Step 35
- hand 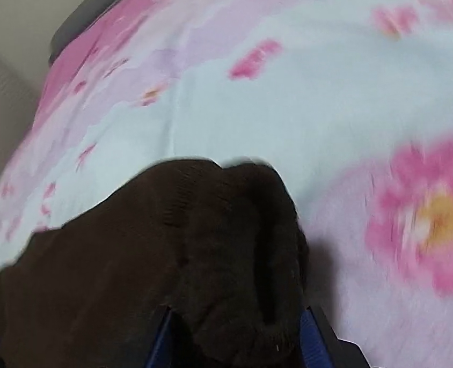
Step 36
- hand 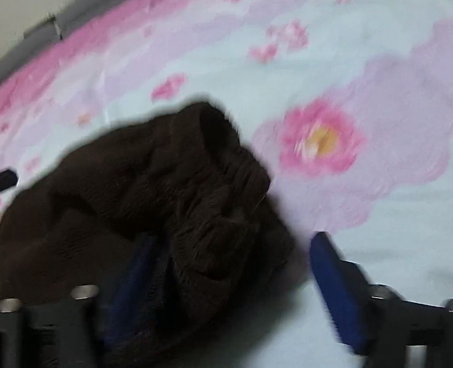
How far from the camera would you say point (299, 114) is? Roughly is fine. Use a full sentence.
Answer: Relative to the camera, point (299, 114) sits at a depth of 10 inches.
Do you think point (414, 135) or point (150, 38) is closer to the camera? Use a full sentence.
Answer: Of point (414, 135) and point (150, 38), the camera is closer to point (414, 135).
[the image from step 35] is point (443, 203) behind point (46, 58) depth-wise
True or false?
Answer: False
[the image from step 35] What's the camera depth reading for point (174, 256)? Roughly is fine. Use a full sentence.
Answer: The camera's distance to point (174, 256) comes out to 6 inches.
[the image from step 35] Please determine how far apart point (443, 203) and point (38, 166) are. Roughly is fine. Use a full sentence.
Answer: The 3D distance between point (443, 203) and point (38, 166) comes to 30 inches.
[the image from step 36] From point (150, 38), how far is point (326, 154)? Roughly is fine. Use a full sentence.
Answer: Taking depth into account, point (150, 38) and point (326, 154) are 22 inches apart.
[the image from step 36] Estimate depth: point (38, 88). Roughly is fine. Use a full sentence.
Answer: Along the camera's viewing axis, point (38, 88) is 36 inches out.
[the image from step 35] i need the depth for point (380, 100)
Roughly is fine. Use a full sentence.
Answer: From where the picture was taken, point (380, 100) is about 7 inches away.
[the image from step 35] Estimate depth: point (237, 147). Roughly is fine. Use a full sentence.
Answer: The camera's distance to point (237, 147) comes out to 10 inches.
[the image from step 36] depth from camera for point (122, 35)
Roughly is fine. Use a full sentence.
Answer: Seen from the camera, point (122, 35) lies at a depth of 32 inches.
